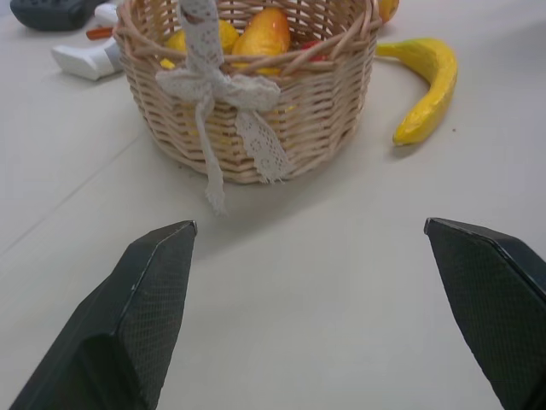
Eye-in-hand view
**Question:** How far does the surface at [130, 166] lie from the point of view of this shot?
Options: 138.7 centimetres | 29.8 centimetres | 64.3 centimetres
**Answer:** 29.8 centimetres

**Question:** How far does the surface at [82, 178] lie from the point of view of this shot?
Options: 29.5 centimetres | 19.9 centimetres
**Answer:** 29.5 centimetres

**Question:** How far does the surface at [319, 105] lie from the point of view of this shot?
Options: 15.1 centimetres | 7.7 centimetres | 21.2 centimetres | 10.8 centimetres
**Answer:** 21.2 centimetres

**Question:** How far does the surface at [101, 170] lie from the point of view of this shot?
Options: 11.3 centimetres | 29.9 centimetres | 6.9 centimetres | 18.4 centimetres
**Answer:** 29.9 centimetres

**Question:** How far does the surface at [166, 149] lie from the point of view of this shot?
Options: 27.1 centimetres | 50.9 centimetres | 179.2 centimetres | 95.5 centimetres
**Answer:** 27.1 centimetres

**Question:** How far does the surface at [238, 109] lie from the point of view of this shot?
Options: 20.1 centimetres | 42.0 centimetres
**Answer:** 20.1 centimetres

